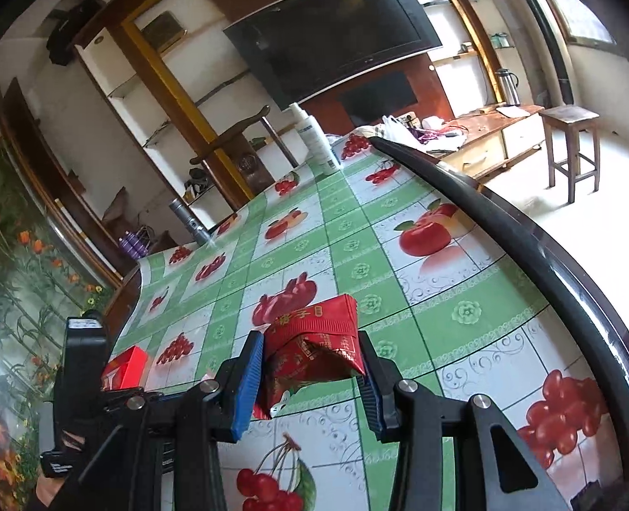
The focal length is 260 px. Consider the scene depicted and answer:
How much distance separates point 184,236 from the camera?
1.775m

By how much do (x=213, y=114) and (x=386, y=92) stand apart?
112.5 cm

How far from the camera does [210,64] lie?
118.6 centimetres

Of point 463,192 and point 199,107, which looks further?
point 199,107

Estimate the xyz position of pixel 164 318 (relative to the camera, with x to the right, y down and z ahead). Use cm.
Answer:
(-30.1, 12.4, 44.3)

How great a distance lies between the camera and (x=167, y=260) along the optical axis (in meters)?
0.708

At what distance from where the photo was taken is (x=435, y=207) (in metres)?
0.266

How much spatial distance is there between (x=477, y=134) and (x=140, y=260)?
181.9 cm

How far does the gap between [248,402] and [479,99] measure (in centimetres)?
231.1

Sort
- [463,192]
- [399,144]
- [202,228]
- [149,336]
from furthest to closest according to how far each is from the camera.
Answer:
[202,228]
[399,144]
[149,336]
[463,192]

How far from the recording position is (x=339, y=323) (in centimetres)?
10.2

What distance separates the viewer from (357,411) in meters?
0.150

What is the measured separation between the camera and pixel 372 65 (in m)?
1.248

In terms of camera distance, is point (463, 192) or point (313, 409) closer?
point (313, 409)

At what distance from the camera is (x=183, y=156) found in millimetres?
1447

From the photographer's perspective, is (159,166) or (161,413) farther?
(159,166)

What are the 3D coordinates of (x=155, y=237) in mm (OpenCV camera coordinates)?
(-1218, -156, 1710)

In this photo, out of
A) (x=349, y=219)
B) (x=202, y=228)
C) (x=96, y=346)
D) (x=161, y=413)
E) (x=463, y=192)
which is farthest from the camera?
(x=202, y=228)

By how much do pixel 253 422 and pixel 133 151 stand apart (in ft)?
6.391

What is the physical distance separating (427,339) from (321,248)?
0.641 feet

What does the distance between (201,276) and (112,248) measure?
4.827 ft

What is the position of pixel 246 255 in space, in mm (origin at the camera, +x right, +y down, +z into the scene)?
(-120, -1, 446)

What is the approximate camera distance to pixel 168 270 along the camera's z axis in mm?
683
